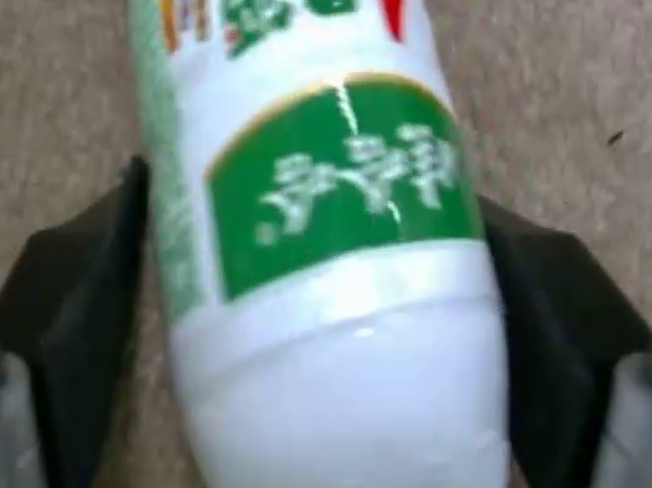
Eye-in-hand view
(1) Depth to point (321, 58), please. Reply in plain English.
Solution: Roughly 0.096 meters.
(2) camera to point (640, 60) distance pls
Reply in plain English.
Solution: 0.133 meters.
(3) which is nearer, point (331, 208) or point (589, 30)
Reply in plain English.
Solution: I'd say point (331, 208).
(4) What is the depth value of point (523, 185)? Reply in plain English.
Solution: Its depth is about 0.128 meters.
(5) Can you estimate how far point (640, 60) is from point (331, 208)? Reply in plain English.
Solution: Looks like 0.083 meters.
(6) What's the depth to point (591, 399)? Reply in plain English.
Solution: It's about 0.089 meters away.
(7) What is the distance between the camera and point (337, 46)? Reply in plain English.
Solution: 0.097 meters, roughly.
